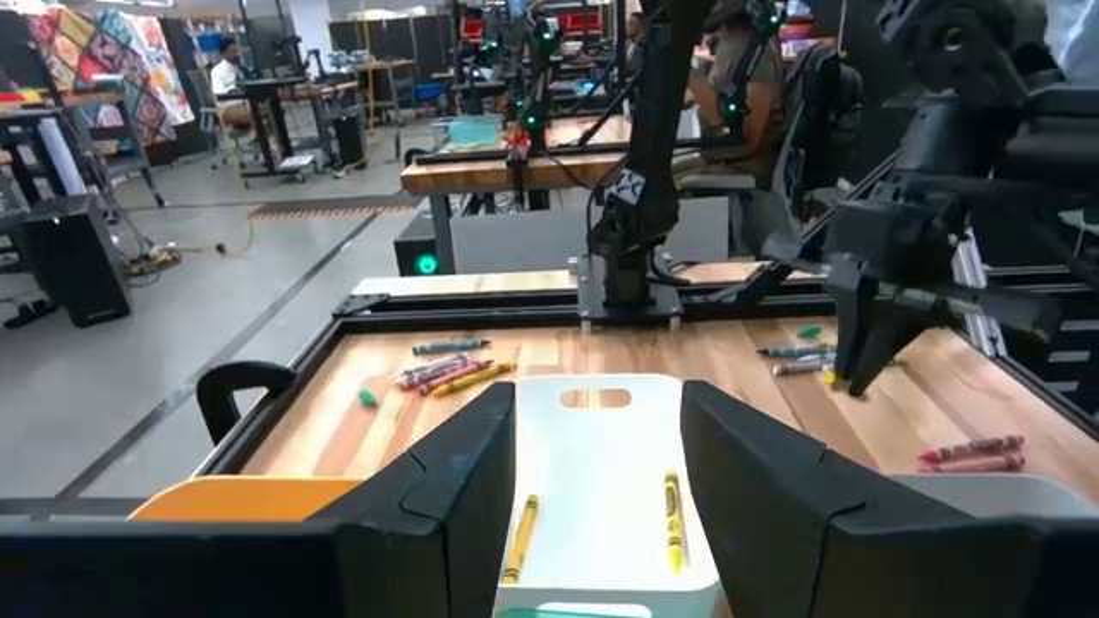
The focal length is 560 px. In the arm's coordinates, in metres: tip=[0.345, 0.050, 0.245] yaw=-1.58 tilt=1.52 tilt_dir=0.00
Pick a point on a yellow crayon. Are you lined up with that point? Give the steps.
Yellow crayon: pixel (524, 531)
Spot straight below the gripper: below the image
Error right in the image ≈ -0.051 m
Error up in the image ≈ 0.217 m
Image right, in the arm's axes = (cos(yaw), sin(yaw)) = (cos(-1.58), sin(-1.58)) = (-0.009, -1.000)
Image up, in the arm's axes = (-sin(yaw), cos(yaw)) = (1.000, -0.009)
Move = error right × image right + error up × image up = -0.051 × (-0.009, -1.000) + 0.217 × (1.000, -0.009) = (0.217, 0.049) m
New position = tip + move = (0.345, 0.050) + (0.217, 0.049) = (0.562, 0.099) m
Distance to move = √(0.217² + 0.049²) = 0.222 m
Lined up (within 0.02 m)? 0.222 ≥ 0.02, so no
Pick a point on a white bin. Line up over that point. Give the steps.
White bin: pixel (596, 454)
Spot straight below the gripper: below the image
Error right in the image ≈ 0.007 m
Error up in the image ≈ 0.286 m
Image right, in the arm's axes = (cos(yaw), sin(yaw)) = (cos(-1.58), sin(-1.58)) = (-0.009, -1.000)
Image up, in the arm's axes = (-sin(yaw), cos(yaw)) = (1.000, -0.009)
Move = error right × image right + error up × image up = 0.007 × (-0.009, -1.000) + 0.286 × (1.000, -0.009) = (0.286, -0.010) m
New position = tip + move = (0.345, 0.050) + (0.286, -0.010) = (0.631, 0.040) m
Distance to move = √(0.286² + (-0.010)²) = 0.286 m
Lined up before moving (within 0.02 m)? 0.286 ≥ 0.02, so no
